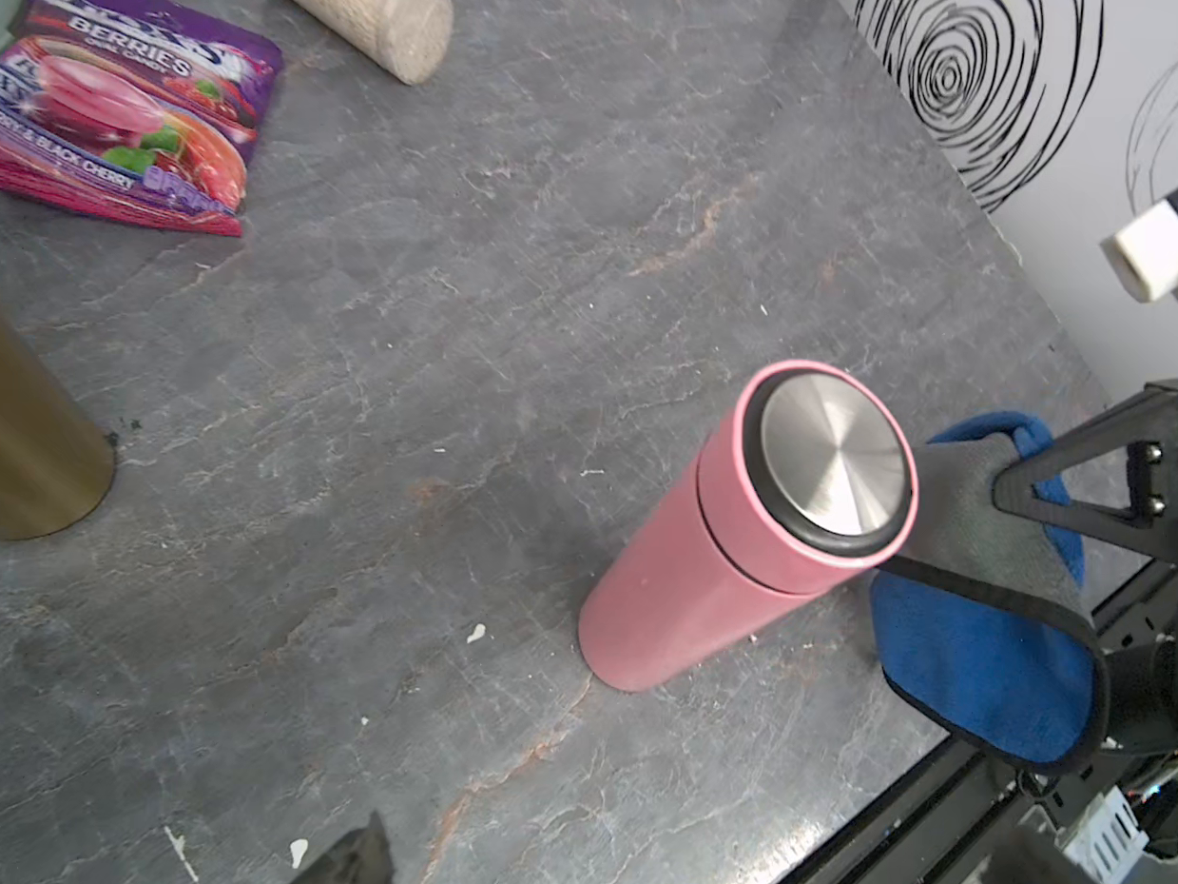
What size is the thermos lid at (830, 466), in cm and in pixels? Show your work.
Physical span: about 5.6 cm
Edges: (758, 394), (896, 532)
Apparent span = sqrt((896 - 758)^2 + (532 - 394)^2) = 195 px
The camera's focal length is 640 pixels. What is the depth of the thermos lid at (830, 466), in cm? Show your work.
Depth = focal length * physical span / apparent span = 640 * 5.6 / 195 = 18.4 cm
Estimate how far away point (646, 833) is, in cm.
34.1
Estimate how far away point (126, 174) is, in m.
0.343
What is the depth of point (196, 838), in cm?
27.7
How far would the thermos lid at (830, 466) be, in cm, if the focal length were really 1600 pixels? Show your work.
Depth = focal length * physical span / apparent span = 1600 * 5.6 / 195 = 45.9 cm
